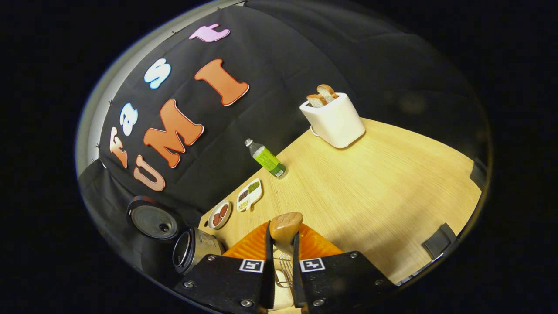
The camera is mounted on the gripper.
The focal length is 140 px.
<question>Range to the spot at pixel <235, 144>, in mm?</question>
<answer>709</answer>
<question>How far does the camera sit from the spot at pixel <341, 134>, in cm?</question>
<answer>35.4</answer>
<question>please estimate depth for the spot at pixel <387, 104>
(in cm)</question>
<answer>49.6</answer>
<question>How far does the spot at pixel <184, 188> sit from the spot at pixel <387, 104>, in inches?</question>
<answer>52.6</answer>
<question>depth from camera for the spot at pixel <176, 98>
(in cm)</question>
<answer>51.9</answer>
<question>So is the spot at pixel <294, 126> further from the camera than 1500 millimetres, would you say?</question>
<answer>no</answer>
